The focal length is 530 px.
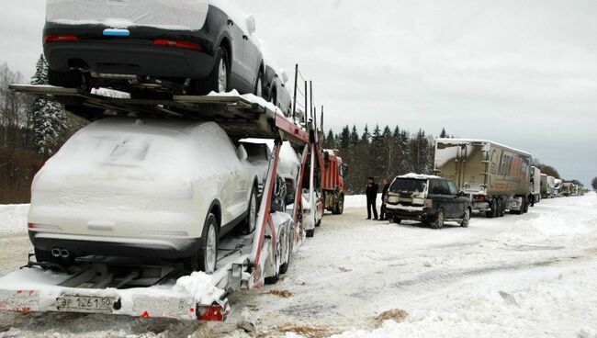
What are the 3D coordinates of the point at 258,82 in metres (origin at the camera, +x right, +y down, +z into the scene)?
(-0.66, -1.43, 8.77)

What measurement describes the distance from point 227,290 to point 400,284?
3661 millimetres

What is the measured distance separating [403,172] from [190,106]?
72.4 meters

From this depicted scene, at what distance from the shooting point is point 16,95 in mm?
53969

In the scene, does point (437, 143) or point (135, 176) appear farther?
point (437, 143)

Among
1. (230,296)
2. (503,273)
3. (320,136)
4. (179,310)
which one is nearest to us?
(179,310)

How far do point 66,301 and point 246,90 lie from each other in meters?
4.10

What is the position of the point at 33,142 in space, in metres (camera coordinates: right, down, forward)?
(-23.28, -2.30, 46.78)

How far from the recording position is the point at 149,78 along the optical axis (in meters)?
5.48

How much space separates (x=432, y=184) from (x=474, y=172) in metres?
6.50

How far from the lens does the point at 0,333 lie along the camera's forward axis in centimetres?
482

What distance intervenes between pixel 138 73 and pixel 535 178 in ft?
130

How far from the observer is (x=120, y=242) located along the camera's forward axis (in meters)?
4.80

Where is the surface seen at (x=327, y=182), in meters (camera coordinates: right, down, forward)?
(1.07, 0.49, 19.75)

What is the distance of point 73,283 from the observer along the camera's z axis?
17.1ft

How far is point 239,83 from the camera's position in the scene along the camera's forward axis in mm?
7219

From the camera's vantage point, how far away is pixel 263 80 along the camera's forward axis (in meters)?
9.12

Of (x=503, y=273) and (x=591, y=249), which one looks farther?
(x=591, y=249)

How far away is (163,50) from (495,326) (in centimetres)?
434

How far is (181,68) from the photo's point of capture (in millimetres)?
5402

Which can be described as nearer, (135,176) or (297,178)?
(135,176)

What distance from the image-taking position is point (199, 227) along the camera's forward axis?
4980 millimetres

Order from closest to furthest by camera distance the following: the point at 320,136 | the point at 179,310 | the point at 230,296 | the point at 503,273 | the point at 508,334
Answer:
the point at 179,310 < the point at 508,334 < the point at 230,296 < the point at 503,273 < the point at 320,136
